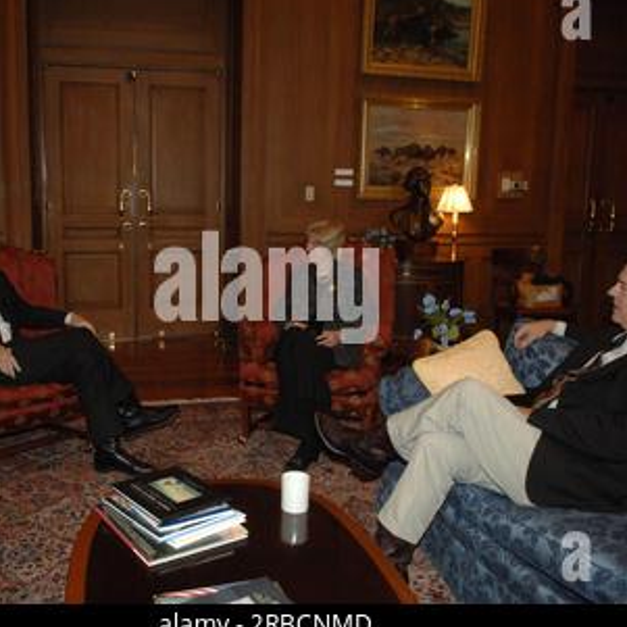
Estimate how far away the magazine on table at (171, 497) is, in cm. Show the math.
Opposite edges: (112, 486), (230, 507)
Physical size ≈ 34.7 cm
Size in pixels = √((230 − 112)² + (507 − 486)²) = 120 px
Focal length ≈ 750 px
Distance = focal length × physical size / size in pixels = 750 × 34.7 / 120 = 216.9 cm
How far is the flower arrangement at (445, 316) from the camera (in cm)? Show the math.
Opposite edges: (420, 299), (475, 323)
Physical size ≈ 27.3 cm
Size in pixels = √((475 − 420)² + (323 − 299)²) = 60 px
Distance = focal length × physical size / size in pixels = 750 × 27.3 / 60 = 341.2 cm
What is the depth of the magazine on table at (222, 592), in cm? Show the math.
Opposite edges: (153, 597), (289, 597)
Physical size ≈ 32.1 cm
Size in pixels = 289 − 153 = 136 px
Distance = focal length × physical size / size in pixels = 750 × 32.1 / 136 = 177.0 cm
